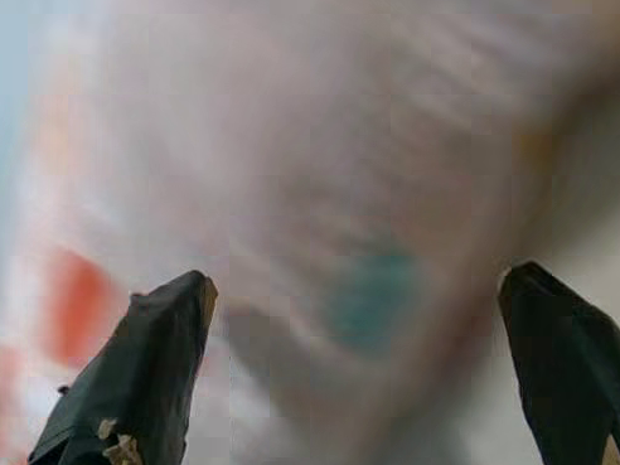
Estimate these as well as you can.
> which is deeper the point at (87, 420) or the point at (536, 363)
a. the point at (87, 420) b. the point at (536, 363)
b
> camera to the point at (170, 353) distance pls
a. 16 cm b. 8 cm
b
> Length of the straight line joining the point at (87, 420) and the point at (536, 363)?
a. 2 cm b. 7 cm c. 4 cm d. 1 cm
b
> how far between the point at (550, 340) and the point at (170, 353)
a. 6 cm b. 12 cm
a
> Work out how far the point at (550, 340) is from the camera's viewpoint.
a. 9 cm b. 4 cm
a
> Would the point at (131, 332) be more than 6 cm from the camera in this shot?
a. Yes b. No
a
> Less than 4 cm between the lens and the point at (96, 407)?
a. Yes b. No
b
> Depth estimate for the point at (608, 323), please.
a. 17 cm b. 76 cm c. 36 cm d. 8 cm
d
